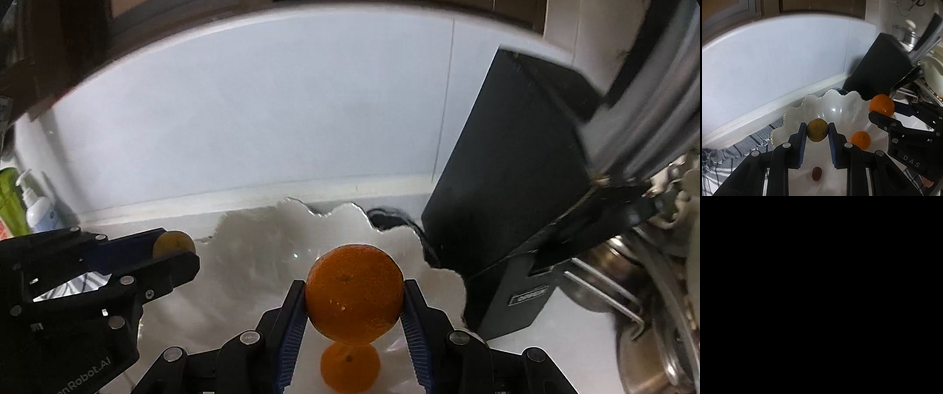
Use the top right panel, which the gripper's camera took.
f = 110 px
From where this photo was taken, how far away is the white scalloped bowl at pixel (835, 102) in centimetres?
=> It's roughly 27.4 cm from the lens.
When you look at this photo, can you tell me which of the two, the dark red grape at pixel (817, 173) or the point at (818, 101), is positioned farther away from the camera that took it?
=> The more distant is the point at (818, 101).
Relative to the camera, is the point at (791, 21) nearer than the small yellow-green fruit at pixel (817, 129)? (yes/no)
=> no
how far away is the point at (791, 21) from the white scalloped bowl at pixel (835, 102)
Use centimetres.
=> Close to 21.9 cm.
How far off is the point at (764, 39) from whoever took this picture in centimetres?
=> The camera is 15.2 cm from the point at (764, 39).
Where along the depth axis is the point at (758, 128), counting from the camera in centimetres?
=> 24.0 cm.
